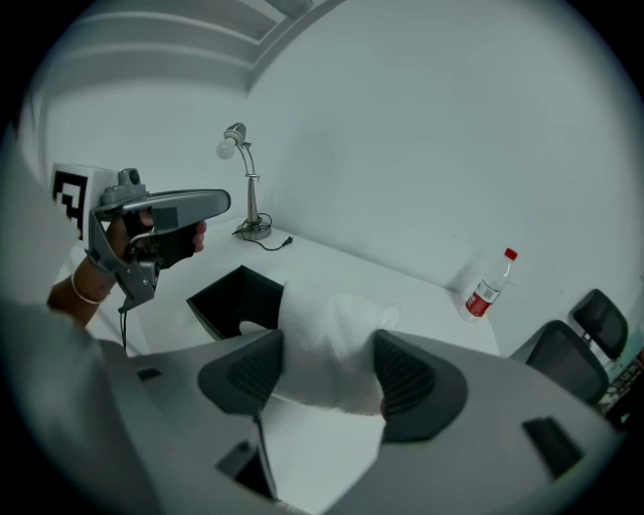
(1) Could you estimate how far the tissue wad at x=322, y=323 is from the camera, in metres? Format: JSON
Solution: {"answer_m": 0.10}
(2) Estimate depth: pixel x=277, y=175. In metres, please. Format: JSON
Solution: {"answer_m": 0.62}
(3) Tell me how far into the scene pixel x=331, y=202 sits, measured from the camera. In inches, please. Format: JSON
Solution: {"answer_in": 21}
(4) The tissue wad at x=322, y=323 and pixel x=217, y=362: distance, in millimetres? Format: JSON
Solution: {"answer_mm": 65}
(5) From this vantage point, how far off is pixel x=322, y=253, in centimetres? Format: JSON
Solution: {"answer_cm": 54}
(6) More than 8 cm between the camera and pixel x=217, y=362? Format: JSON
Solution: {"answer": false}
